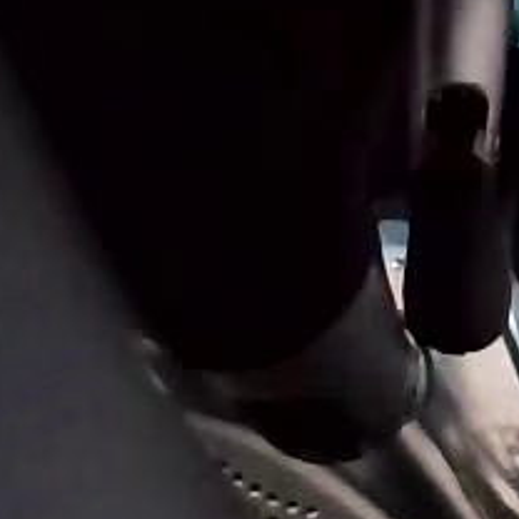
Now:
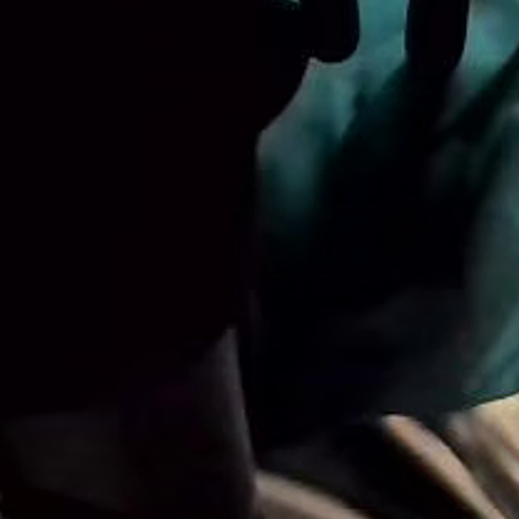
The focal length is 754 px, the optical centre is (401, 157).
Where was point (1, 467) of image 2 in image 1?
on the gripper
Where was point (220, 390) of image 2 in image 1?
on the gripper
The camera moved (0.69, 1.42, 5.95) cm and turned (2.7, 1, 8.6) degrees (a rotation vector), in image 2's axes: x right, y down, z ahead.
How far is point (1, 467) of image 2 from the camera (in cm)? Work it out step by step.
In image 1: it moves with the camera, so can't triangulate
Depth by eye ≈ 6.1 cm
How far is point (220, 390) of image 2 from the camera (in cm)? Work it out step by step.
In image 1: it moves with the camera, so can't triangulate
Depth by eye ≈ 6.2 cm
